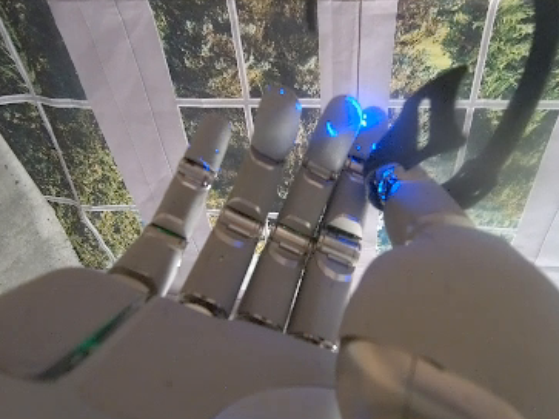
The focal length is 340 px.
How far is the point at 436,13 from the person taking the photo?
1.400 feet

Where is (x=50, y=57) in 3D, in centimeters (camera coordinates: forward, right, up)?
(58.2, -34.8, 21.2)

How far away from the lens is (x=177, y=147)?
615 mm

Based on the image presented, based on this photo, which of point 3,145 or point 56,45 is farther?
point 3,145

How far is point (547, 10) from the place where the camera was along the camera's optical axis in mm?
398

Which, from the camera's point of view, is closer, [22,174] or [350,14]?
[350,14]

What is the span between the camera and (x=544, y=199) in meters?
0.504

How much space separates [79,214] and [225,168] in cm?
36.6

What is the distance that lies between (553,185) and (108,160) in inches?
29.17

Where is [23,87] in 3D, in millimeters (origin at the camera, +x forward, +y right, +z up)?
(630, -420, 184)

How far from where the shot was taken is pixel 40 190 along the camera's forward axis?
2.506 feet

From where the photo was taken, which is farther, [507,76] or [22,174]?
[22,174]

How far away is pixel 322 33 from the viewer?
46.8cm

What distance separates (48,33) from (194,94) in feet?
0.734

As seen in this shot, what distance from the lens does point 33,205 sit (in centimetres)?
77.6

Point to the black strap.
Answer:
[433,120]

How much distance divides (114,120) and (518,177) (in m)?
0.650

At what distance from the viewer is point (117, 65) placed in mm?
560
